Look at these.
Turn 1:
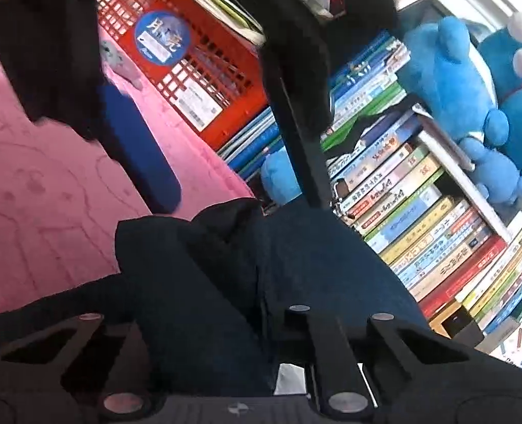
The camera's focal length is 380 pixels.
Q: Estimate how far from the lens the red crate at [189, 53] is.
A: 48.5 centimeters.
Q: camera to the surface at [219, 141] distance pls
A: 48.2 centimeters.
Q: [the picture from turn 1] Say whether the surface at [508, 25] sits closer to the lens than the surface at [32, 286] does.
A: No.
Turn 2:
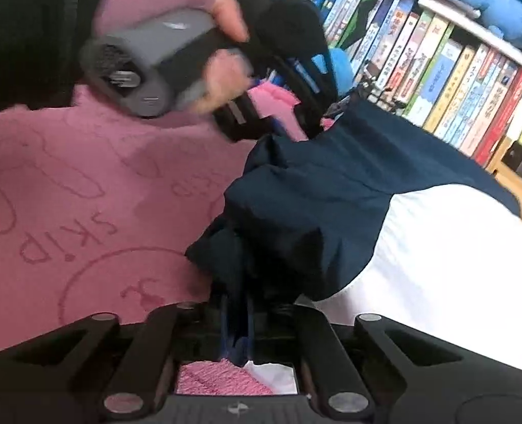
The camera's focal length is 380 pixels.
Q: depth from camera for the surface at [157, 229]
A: 18.6 centimeters.
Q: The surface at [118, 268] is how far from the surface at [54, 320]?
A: 4.0 centimeters.
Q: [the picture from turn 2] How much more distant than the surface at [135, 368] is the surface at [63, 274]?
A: 7.2 centimeters.
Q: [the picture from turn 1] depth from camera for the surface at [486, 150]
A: 47.4 centimeters.
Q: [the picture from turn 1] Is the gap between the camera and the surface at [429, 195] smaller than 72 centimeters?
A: Yes.
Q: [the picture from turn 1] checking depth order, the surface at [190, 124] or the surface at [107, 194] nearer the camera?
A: The surface at [107, 194].
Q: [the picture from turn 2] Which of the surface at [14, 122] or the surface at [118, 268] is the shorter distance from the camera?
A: The surface at [118, 268].
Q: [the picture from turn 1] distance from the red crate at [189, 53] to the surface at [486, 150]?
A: 44.0 centimeters.
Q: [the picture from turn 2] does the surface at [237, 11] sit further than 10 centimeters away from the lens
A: Yes.
